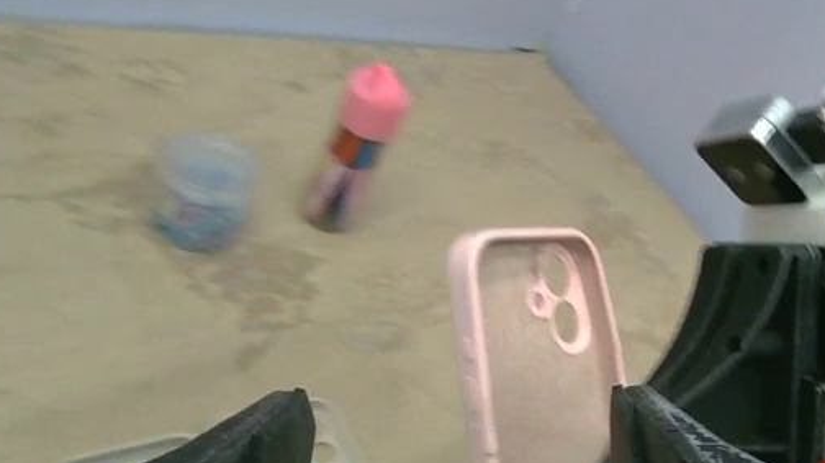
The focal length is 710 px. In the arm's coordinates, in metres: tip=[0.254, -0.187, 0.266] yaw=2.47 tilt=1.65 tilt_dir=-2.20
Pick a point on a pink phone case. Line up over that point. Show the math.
Pink phone case: at (539, 359)
Where the gripper would land: below the picture
Error right in the picture ≈ 0.051 m
Error up in the picture ≈ 0.075 m
Picture right, in the arm's axes = (cos(yaw), sin(yaw)) = (cos(2.47), sin(2.47)) = (-0.783, 0.622)
Picture up, in the arm's axes = (-sin(yaw), cos(yaw)) = (-0.622, -0.783)
Move = error right × picture right + error up × picture up = 0.051 × (-0.783, 0.622) + 0.075 × (-0.622, -0.783) = (-0.087, -0.027) m
Goal = tip + move = (0.254, -0.187) + (-0.087, -0.027) = (0.167, -0.214) m
Length of the move = √((-0.087)² + (-0.027)²) = 0.091 m
Already lined up (within 0.02 m)? 0.091 ≥ 0.02, so no
